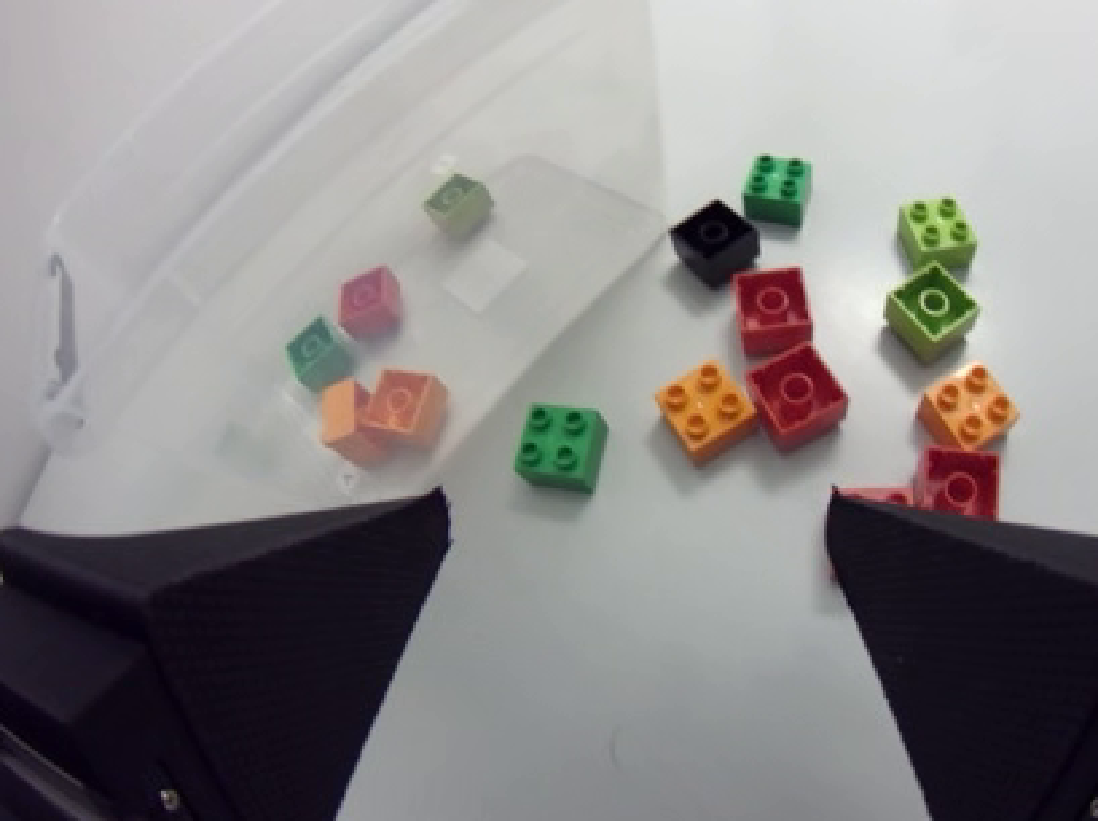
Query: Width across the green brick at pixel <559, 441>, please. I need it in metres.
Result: Probably around 0.037 m.
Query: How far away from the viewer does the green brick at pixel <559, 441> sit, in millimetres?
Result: Depth: 252 mm.
